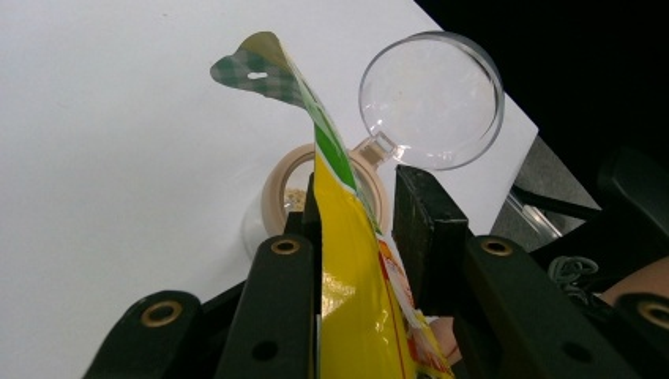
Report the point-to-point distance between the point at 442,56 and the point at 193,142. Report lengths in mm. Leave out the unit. 203
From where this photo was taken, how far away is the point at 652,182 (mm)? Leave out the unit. 355
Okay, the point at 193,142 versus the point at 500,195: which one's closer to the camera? point at 193,142
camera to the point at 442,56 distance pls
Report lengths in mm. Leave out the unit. 171
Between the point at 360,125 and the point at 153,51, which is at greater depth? point at 360,125
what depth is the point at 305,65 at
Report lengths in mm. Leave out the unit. 349
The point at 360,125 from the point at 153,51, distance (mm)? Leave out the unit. 198
